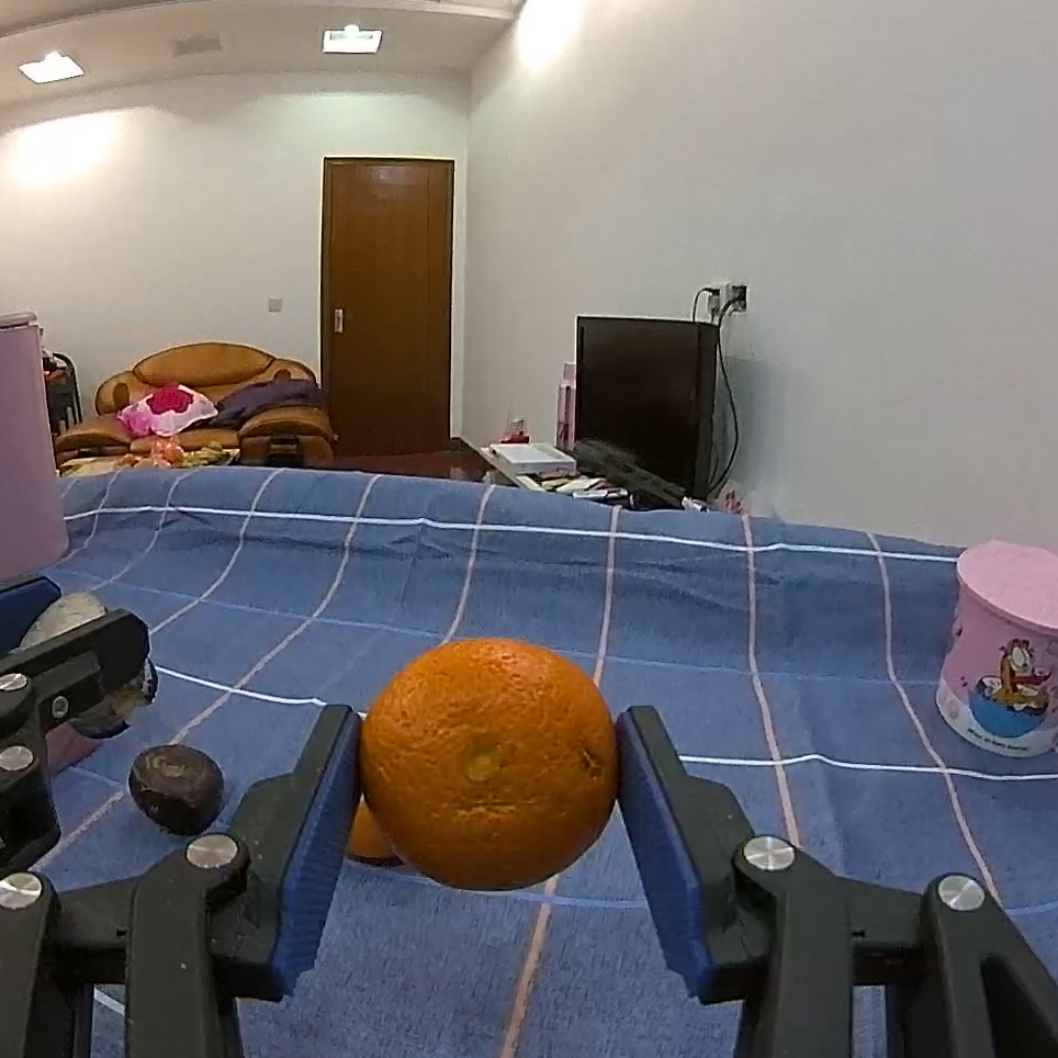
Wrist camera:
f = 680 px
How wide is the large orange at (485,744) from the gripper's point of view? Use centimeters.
That'd be about 4.3 centimeters.
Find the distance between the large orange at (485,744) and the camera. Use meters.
It's 0.102 meters away.
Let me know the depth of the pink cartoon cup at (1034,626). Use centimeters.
23.2 centimeters or so.
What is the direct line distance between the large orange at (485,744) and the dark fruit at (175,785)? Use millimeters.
Around 176 millimeters.
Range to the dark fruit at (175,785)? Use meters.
Close to 0.221 meters.
